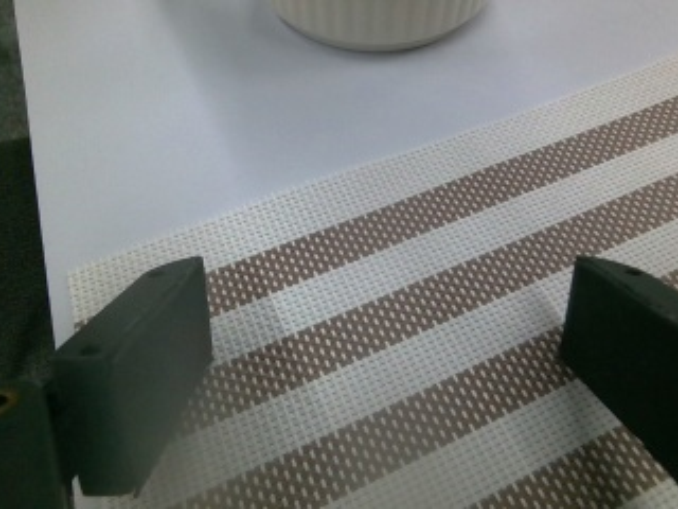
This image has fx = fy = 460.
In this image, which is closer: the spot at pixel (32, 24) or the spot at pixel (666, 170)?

Closer: the spot at pixel (666, 170)

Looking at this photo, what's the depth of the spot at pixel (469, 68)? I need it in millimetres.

Looks like 147 mm.

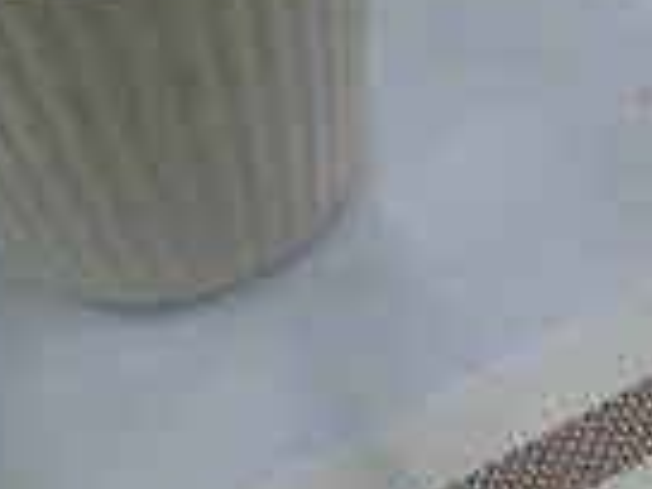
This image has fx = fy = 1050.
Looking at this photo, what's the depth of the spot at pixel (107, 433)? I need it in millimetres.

Looks like 188 mm.

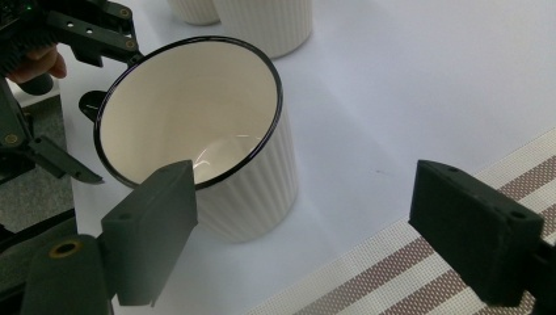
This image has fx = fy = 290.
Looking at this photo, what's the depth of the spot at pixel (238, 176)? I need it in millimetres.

Looks like 111 mm.

